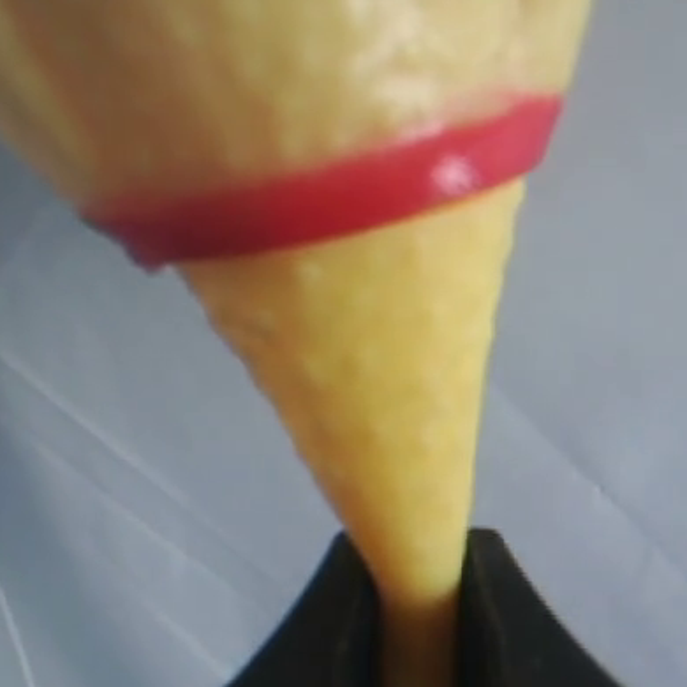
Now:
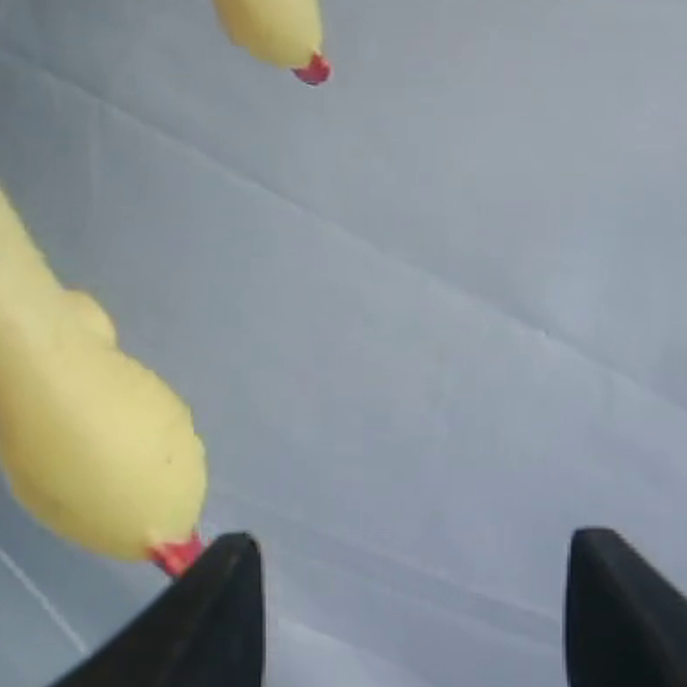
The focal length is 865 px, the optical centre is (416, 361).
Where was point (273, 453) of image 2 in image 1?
[285, 514]
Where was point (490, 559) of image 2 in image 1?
hidden
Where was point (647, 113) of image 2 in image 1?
out of view
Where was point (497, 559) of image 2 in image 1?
out of view
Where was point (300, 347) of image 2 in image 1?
hidden
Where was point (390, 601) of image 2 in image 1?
out of view
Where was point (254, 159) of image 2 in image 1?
hidden
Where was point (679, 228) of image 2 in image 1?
out of view
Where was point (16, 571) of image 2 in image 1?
out of view
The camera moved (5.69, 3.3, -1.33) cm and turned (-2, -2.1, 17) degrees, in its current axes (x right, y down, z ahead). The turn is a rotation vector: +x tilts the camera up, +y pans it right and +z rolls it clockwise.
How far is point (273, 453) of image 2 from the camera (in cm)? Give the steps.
Same point in image 1: (285, 514)
Lens distortion: small
Corrected for the turn = (285, 514) rotated by (2, 2.1, -17) degrees = (363, 510)
Parallax in x = 363 - 273 = 90 px
Pixels from centre = 363 - 416 = -53 px
Depth = (focal length * move right - pixels from centre * move ahead) / parallax = (865 * 5.69 - (-53) * (-1.33)) / 90 = (4921.85 - 70.49) / 90 = 4851.36 / 90 = 53.9 cm
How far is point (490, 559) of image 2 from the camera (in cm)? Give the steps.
Same point in image 1: hidden, so can't triangulate
Depth by eye ≈ 53.5 cm
